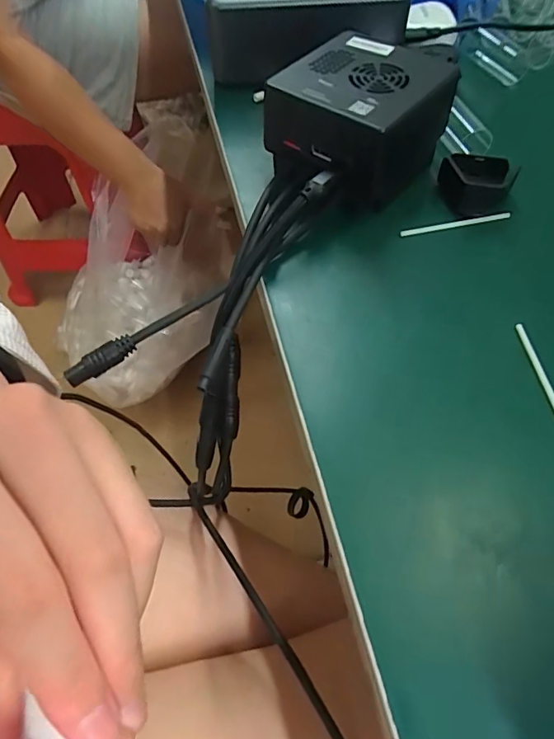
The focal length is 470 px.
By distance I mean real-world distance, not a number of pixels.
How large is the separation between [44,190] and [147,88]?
1.986 ft

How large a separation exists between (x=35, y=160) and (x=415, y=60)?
122.2 centimetres

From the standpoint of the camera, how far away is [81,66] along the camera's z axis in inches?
31.39

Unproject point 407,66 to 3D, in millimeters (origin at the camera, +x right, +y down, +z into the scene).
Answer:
(67, -156, 243)

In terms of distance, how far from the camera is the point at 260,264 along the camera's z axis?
0.23 m

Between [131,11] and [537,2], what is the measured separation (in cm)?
61.2

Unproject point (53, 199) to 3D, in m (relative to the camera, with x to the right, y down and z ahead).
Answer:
(-0.611, -0.465, 1.290)

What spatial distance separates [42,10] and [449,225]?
780mm

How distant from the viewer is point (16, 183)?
3.930 feet

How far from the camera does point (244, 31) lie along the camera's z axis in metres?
0.31

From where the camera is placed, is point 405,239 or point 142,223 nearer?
point 405,239

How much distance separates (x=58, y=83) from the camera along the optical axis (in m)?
0.60

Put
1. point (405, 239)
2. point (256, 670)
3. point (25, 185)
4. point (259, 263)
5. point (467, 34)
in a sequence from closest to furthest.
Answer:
point (259, 263), point (405, 239), point (256, 670), point (467, 34), point (25, 185)

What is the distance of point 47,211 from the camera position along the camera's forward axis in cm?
128.7

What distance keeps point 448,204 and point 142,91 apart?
75.5cm

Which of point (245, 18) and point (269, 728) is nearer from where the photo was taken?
point (269, 728)

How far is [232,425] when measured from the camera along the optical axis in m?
0.26

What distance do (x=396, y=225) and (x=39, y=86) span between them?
577 mm

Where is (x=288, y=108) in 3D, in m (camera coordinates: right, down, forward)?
(0.006, -0.135, 0.245)

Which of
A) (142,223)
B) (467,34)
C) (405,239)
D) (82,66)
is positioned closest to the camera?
(405,239)

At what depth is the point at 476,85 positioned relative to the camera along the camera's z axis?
1.129ft

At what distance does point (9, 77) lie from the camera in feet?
1.97

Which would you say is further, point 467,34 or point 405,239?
point 467,34
